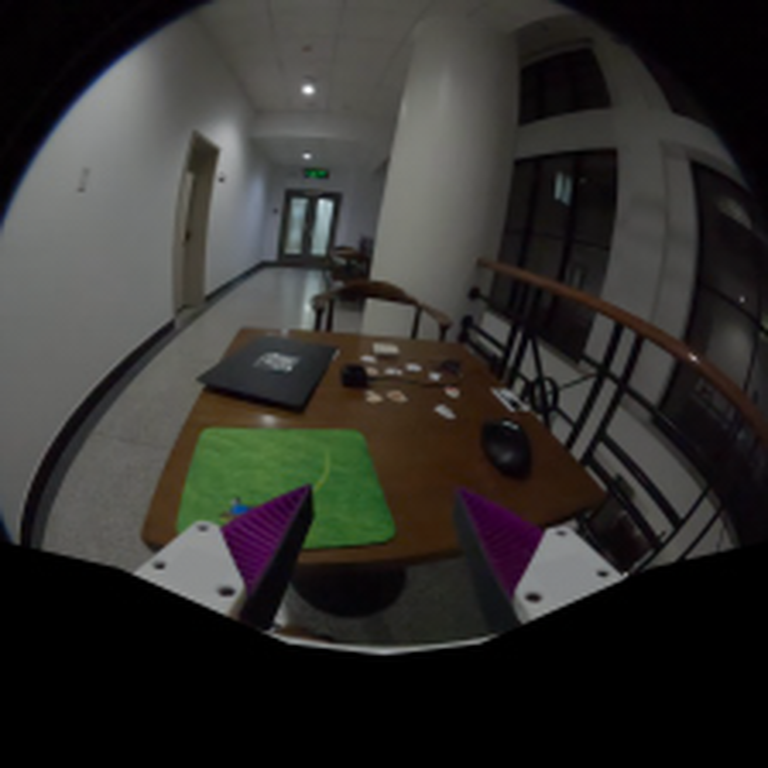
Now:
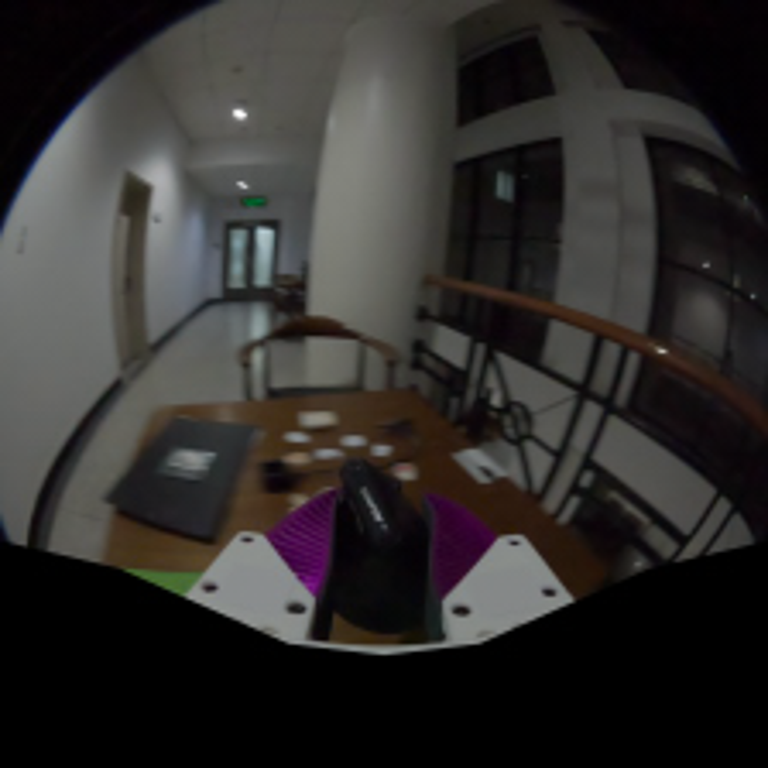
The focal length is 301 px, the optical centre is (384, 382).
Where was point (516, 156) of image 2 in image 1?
[573, 161]
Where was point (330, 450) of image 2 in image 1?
[393, 370]
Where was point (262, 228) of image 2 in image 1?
[322, 199]
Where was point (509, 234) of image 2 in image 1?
[562, 235]
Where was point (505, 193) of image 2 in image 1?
[563, 195]
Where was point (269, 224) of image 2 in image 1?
[329, 196]
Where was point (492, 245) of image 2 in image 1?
[545, 243]
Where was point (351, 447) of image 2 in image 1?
[410, 370]
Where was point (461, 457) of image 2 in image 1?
[496, 391]
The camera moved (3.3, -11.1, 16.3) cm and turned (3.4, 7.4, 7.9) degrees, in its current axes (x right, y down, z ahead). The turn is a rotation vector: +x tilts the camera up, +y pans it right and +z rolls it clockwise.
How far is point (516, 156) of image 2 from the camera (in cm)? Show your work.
In image 1: (573, 161)
Lens distortion: too large to triangulate
Depth ≈ 336.0 cm
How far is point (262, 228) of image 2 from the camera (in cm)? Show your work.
In image 1: (322, 199)
Lens distortion: too large to triangulate
Depth ≈ 574.3 cm
